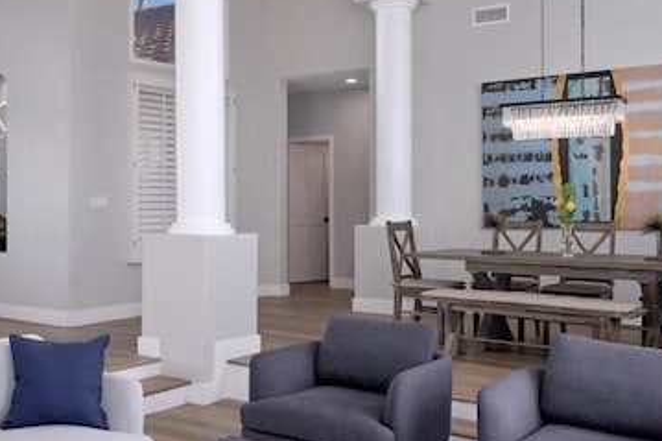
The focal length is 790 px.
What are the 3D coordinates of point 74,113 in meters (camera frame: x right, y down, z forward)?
(-2.34, -0.98, 7.01)

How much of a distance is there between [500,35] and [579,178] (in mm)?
1617

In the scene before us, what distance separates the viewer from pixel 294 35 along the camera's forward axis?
9.51 m

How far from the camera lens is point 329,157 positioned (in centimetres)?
1119

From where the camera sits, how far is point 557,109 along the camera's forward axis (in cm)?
623

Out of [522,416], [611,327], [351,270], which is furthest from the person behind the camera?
[351,270]

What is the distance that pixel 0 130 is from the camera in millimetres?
8061

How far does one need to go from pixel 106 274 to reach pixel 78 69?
1.94 metres

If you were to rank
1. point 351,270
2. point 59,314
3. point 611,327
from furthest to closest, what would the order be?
point 351,270 → point 59,314 → point 611,327

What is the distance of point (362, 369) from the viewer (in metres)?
4.26

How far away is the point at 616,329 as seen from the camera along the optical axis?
5.36 m

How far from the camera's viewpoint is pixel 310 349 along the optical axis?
14.6 ft

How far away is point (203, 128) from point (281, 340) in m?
2.01

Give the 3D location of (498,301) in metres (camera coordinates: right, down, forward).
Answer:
(1.14, 0.55, 5.64)

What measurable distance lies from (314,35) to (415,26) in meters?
1.41

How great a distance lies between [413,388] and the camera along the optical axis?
3.77 m

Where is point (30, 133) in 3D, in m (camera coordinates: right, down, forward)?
(-2.85, -0.82, 7.25)

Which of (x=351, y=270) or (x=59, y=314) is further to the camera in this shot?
(x=351, y=270)

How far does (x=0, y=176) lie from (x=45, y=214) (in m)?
1.26

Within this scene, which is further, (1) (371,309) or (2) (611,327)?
(1) (371,309)

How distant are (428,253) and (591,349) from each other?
2935 millimetres

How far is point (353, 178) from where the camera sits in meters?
10.9
